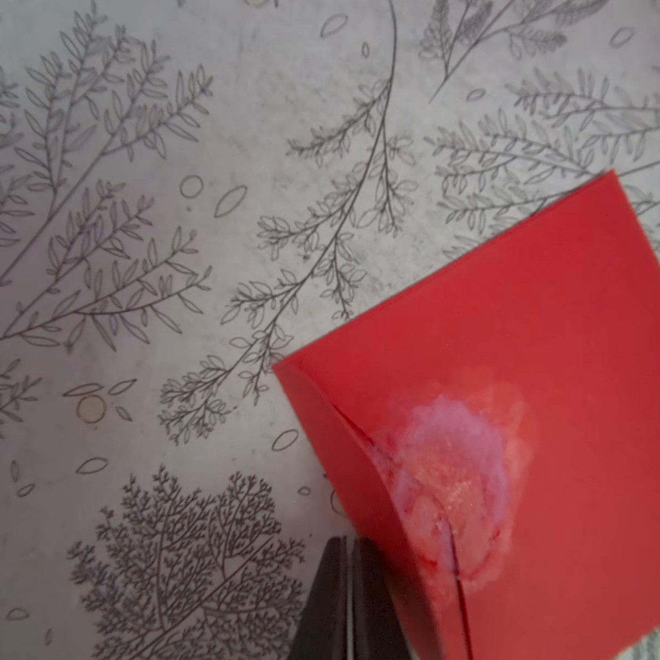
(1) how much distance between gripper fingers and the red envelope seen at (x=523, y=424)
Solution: 5.4 cm
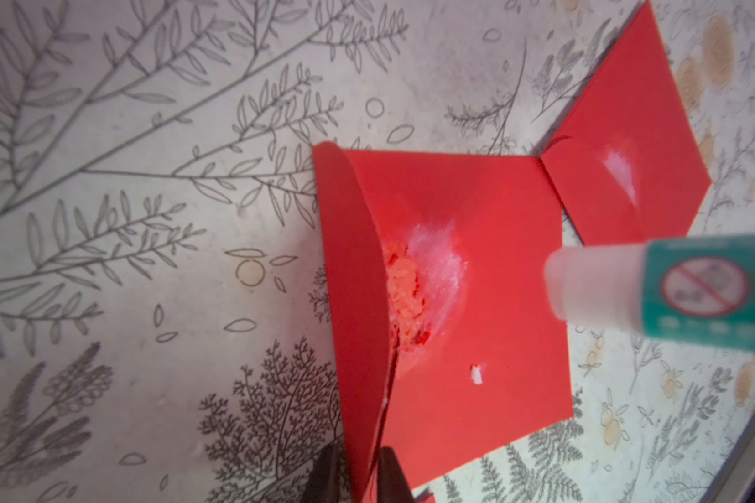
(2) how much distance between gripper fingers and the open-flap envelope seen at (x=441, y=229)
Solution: 7.4 cm
